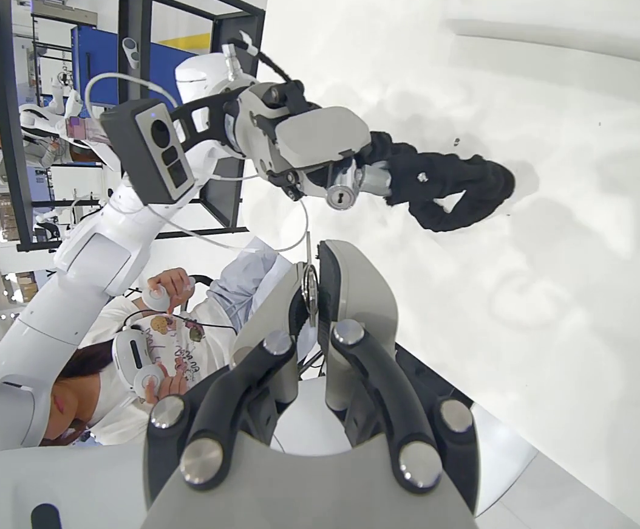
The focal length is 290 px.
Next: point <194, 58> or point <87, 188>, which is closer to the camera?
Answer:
Point <194, 58>.
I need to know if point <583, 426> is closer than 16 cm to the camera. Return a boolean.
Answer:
False
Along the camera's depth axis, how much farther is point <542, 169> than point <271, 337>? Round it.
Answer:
Approximately 20 cm.
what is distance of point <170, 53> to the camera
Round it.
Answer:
Approximately 173 cm.
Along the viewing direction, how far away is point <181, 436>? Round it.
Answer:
Approximately 7 cm.
